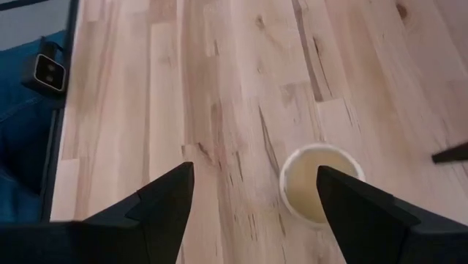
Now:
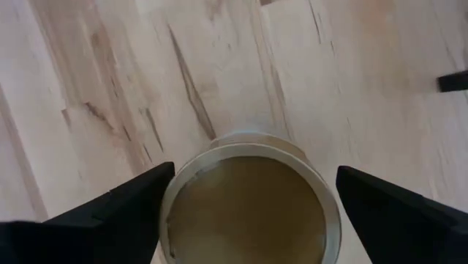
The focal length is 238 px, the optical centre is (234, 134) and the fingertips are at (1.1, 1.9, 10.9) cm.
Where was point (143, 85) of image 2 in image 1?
[237, 137]
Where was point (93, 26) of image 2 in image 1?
[214, 100]
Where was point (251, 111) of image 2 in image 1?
[304, 161]
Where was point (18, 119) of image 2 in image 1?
[152, 147]
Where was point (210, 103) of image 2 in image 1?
[278, 153]
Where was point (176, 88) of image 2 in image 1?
[258, 142]
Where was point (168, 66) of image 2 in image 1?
[255, 128]
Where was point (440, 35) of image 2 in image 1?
[428, 129]
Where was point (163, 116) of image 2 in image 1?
[247, 158]
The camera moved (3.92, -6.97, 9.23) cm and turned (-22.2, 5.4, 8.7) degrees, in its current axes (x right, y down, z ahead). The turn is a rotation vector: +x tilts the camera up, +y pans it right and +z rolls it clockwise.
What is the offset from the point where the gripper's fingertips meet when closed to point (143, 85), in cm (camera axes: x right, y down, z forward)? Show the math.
In image 1: (237, 137)
Lens distortion: small
Without the rotation = (237, 137) rotated by (22.2, -5.4, -8.7) degrees = (207, 42)
Shift in x = 207 - 143 = 64 px
Pixels from centre = 207 - 234 = -27 px
Depth = (focal length * move right - pixels from centre * move ahead) / shift = (238 * 3.92 - (-27) * 9.23) / 64 = (932.96 - (-249.21)) / 64 = 1182.17 / 64 = 18.5 cm
Right of the camera = (x - centre x) * depth / focal length = (143 - 234) * 18.5 / 238 = -7.1 cm
Down from the camera = (y - centre y) * depth / focal length = (85 - 134) * 18.5 / 238 = -3.8 cm
Offset = (right, down, depth) - fingertips = (-7.1, -3.8, 18.5) - (1.1, 1.9, 10.9) = (-8.2, -5.7, 7.6) cm
Would closing now pinch that exact spot? no
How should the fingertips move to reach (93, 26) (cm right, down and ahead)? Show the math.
In image 1: (214, 100)
Lens distortion: small
Without the rotation = (214, 100) rotated by (22.2, -5.4, -8.7) degrees = (173, 0)
Shift in x = 173 - 93 = 80 px
Pixels from centre = 173 - 234 = -61 px
Depth = (focal length * move right - pixels from centre * move ahead) / shift = (238 * 3.92 - (-61) * 9.23) / 80 = (932.96 - (-563.03)) / 80 = 1495.99 / 80 = 18.7 cm
Right of the camera: about -11.2 cm
Down from the camera: about -8.6 cm
Offset = (right, down, depth) - fingertips = (-11.2, -8.6, 18.7) - (1.1, 1.9, 10.9) = (-12.3, -10.5, 7.8) cm
Would closing now pinch that exact spot? no
